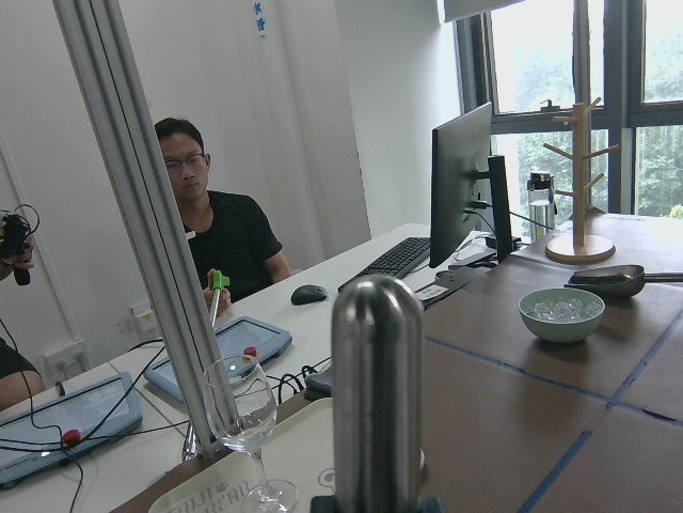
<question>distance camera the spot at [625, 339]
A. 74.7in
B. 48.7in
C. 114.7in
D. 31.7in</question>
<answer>D.</answer>
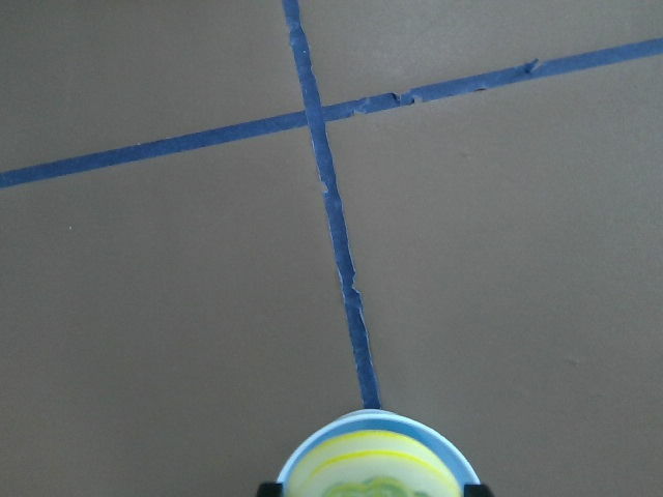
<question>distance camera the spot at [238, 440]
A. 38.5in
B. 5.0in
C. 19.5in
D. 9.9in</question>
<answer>D.</answer>
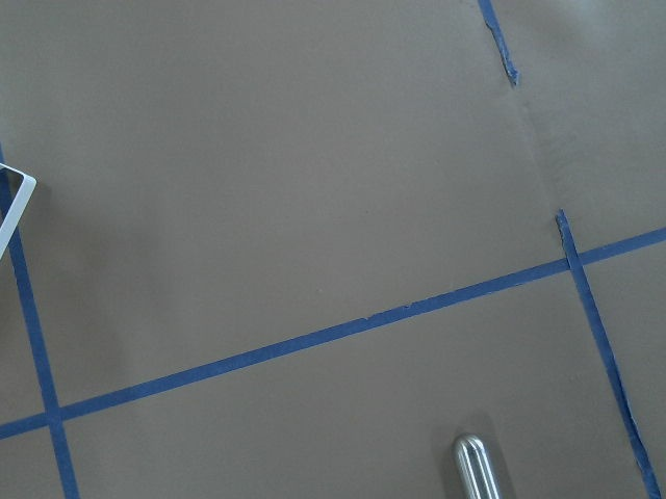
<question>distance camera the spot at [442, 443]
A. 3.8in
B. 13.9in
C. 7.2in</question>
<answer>B.</answer>
